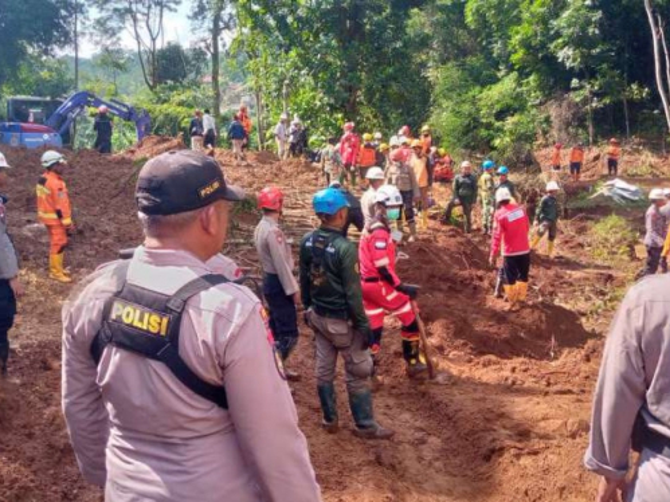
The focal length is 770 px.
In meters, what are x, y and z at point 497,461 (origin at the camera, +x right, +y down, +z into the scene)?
(1.23, 1.58, 5.82)

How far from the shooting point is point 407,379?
304 inches

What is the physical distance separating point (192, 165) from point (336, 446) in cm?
408

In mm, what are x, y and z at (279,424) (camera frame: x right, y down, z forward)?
(-151, 476, 2106)

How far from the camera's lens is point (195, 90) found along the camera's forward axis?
38.5 meters

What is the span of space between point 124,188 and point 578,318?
9.54 metres

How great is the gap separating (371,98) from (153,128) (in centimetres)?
1412

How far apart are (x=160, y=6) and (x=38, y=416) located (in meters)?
39.7

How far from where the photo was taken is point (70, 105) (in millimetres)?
22854

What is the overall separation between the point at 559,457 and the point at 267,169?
16.3 metres

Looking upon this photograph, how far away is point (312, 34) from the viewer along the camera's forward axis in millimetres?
24057

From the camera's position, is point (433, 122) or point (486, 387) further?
point (433, 122)

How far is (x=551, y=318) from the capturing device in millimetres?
10088

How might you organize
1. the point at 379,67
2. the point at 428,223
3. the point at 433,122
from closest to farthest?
the point at 428,223, the point at 379,67, the point at 433,122

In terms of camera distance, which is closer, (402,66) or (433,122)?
(402,66)

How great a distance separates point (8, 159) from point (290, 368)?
1374 centimetres

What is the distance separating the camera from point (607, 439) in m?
2.67

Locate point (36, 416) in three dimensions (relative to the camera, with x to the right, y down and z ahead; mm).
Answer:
(-2242, 1247, 5770)

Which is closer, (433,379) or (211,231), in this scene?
(211,231)

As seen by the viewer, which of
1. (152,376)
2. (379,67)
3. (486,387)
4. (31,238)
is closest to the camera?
(152,376)

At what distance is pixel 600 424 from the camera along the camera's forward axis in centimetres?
272

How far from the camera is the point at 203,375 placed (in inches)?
81.6

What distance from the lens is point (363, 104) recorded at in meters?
24.7
